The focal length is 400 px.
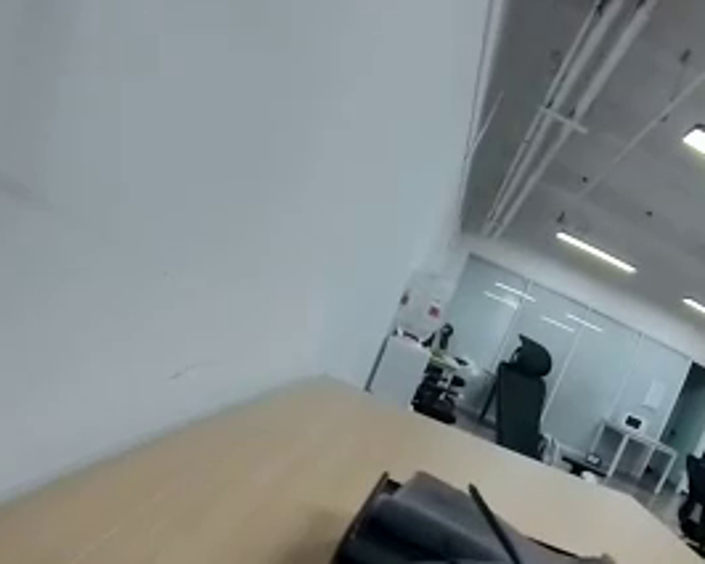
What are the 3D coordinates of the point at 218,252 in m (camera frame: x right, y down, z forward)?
(-0.158, -0.037, 0.486)

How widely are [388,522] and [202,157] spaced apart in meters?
0.373

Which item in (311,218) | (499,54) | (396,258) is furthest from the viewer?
(499,54)

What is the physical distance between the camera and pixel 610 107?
2.935 m

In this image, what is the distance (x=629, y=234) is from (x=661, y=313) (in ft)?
3.351

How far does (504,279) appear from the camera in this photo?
4.296 metres

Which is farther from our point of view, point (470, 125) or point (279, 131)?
point (470, 125)

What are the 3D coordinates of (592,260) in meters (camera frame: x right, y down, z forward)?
(2.690, -0.343, 4.082)

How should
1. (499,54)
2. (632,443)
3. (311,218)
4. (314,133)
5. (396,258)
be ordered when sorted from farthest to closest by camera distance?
(632,443) → (499,54) → (396,258) → (311,218) → (314,133)

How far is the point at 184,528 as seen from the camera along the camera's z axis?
297 mm

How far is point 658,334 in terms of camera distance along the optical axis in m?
3.727

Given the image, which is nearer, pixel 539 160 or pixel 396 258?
pixel 396 258

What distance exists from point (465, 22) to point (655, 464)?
4.900 m

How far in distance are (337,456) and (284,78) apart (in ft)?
1.655

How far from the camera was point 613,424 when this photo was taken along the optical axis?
3.661 meters

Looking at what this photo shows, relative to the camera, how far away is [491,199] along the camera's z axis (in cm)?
431.6

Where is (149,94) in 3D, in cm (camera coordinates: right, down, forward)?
(-16.0, -15.0, 30.7)

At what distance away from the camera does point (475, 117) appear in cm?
214.3

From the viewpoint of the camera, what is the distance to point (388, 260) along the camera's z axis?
152.4 centimetres

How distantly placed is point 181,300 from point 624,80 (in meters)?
3.510

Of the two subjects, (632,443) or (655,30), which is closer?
(655,30)

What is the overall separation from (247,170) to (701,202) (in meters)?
4.413

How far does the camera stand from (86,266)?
0.306 meters
